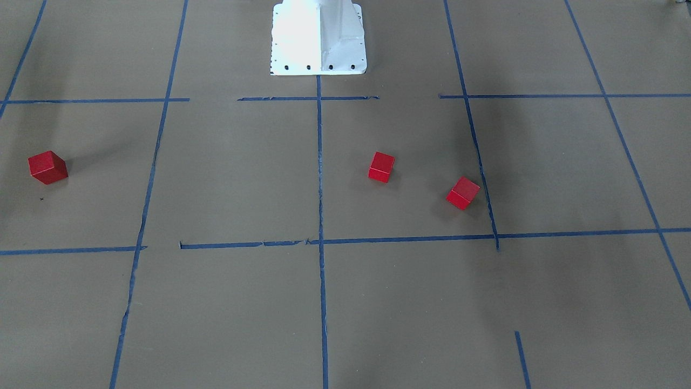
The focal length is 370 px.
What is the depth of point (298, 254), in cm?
82.1
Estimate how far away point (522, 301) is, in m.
0.801
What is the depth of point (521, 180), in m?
0.923
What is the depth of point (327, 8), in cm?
92.1
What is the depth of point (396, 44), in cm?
108.3
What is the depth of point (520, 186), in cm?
91.8
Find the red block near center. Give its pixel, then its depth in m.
(381, 167), 0.862 m
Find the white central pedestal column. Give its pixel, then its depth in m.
(309, 37), 1.002 m
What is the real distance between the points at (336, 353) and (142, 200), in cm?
55.3
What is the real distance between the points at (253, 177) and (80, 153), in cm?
42.3
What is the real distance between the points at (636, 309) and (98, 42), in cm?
150.0
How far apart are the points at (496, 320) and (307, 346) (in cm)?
39.5
